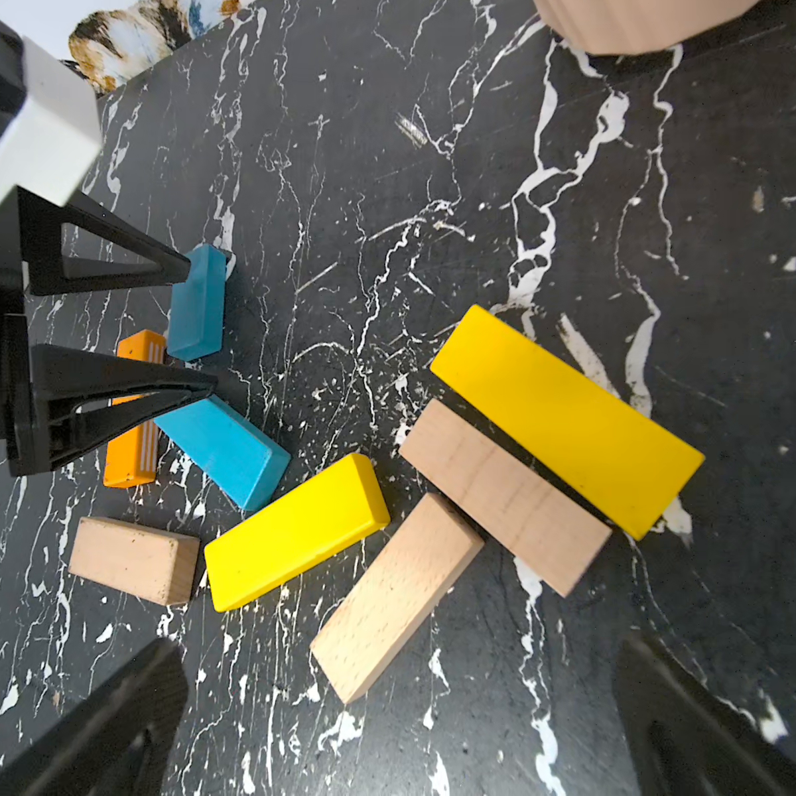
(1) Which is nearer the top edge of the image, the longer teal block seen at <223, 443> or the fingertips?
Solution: The longer teal block seen at <223, 443> is closer to the top edge than the fingertips.
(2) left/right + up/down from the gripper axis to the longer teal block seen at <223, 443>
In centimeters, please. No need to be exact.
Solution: Go 9 cm left and 3 cm down.
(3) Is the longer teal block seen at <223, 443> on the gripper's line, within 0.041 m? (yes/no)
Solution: no
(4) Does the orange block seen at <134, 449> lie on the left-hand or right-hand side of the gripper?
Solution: Left for the orange block seen at <134, 449>.
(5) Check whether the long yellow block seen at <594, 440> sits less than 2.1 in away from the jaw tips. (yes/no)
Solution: no
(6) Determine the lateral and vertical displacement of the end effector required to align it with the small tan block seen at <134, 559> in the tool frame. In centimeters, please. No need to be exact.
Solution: The gripper should go 14 cm left and 9 cm down.
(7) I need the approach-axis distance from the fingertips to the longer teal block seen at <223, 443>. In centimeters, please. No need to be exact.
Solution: Approximately 13 cm.
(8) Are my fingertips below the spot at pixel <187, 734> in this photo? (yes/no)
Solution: No.
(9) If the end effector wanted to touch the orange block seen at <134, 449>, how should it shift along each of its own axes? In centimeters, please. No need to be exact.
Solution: Using the gripper's own axes, the move from the fingertips to the orange block seen at <134, 449> is 15 cm left, 5 cm down and 15 cm forward.
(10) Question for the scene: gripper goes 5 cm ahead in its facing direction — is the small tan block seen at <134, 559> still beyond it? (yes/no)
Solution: yes
